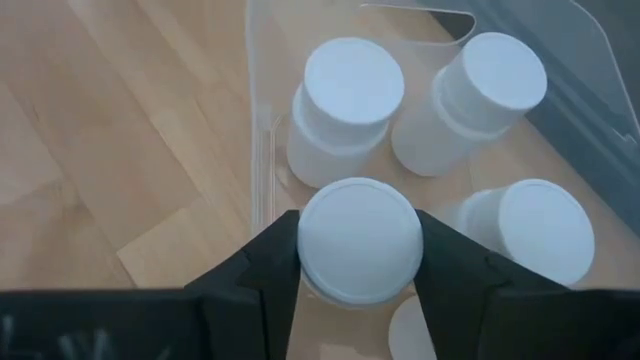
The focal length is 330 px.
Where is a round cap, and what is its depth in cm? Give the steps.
Location: (358, 226)
Endpoints: (360, 178), (360, 305)
Size in pixels = 305 - 178 = 127 px
Real size: about 3.5 cm
Depth = focal length * real size / size in pixels = 330 * 3.5 / 127 = 9.1 cm
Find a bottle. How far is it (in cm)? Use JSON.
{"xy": [490, 86], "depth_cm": 11.8}
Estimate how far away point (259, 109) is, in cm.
18.4
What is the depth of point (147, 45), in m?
0.18
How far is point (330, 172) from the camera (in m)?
0.15
